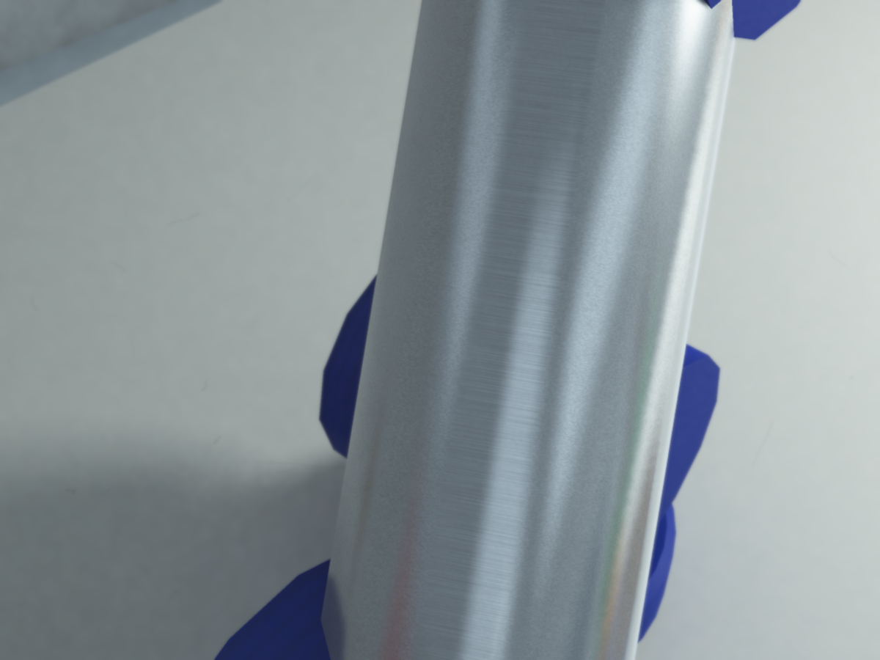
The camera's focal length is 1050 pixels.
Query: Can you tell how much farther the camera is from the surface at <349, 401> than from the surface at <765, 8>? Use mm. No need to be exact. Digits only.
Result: 113
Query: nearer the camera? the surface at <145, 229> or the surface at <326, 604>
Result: surface at <326, 604>
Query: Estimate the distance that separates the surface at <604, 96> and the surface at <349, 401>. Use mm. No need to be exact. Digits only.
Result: 177
